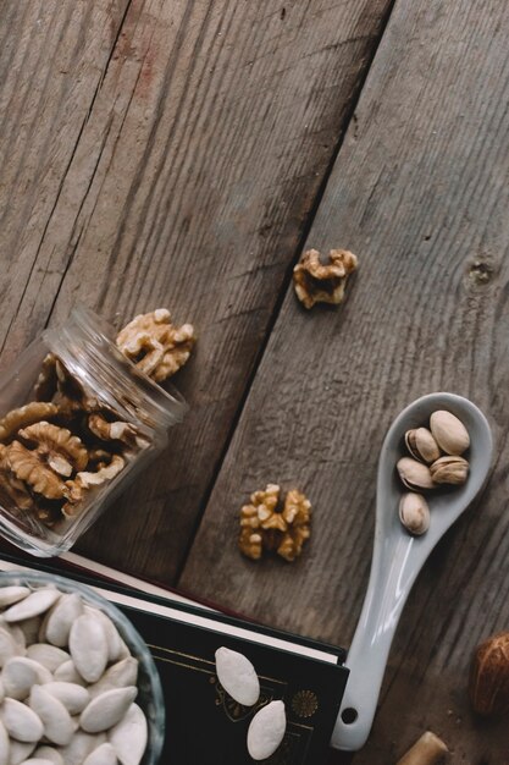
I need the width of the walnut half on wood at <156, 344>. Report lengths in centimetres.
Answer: Approximately 2.5 cm
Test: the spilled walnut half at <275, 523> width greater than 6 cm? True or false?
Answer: False
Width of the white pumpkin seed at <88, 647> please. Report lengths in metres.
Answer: Approximately 0.011 m
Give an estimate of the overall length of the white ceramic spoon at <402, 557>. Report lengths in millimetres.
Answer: Approximately 132 mm
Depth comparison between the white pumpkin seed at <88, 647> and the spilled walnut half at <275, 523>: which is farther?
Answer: The spilled walnut half
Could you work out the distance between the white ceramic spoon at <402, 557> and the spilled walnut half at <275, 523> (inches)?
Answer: Approximately 1.9 in
